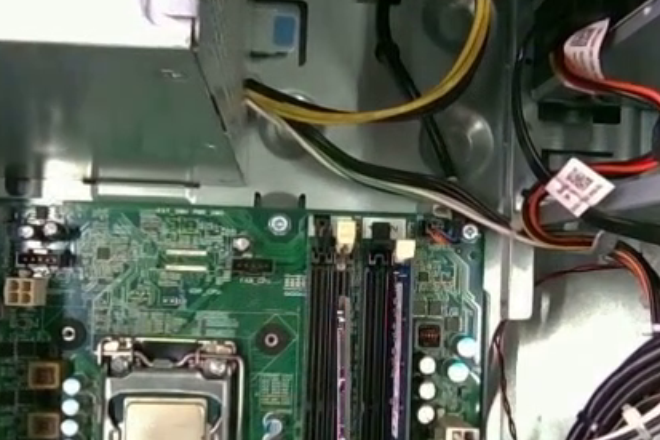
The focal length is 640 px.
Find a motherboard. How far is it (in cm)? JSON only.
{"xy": [99, 399], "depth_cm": 23.3}
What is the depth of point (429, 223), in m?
0.239
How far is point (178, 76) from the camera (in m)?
0.111
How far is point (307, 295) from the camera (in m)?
0.235
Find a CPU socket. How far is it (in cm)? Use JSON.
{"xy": [171, 392], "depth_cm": 23.1}
